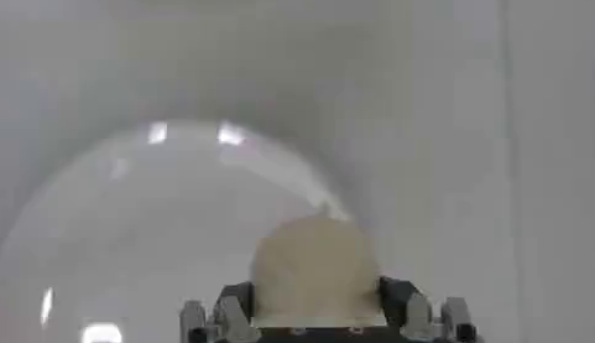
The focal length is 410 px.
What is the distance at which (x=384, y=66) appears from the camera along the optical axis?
0.420 m

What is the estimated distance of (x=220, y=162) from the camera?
360mm

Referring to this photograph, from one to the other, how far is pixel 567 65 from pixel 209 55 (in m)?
0.374

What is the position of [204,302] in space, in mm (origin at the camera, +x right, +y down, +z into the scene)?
(-83, 117, 353)

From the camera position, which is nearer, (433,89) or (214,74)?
(214,74)

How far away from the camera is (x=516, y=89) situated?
17.67 inches

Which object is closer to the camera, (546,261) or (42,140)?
(42,140)

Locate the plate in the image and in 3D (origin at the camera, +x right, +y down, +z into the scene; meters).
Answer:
(149,282), at (-0.129, 0.097, 0.346)

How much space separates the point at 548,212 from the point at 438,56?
0.691 feet

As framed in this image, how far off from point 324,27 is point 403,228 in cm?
21.6

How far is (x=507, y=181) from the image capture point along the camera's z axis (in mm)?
442

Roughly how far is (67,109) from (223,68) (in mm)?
139

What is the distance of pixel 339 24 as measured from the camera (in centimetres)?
41.3

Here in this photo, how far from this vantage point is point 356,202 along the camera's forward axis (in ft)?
1.312

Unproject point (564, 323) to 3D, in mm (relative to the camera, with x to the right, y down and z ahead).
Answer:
(293, 167, 429)

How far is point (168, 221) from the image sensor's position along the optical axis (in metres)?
0.352

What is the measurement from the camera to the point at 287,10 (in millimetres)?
402
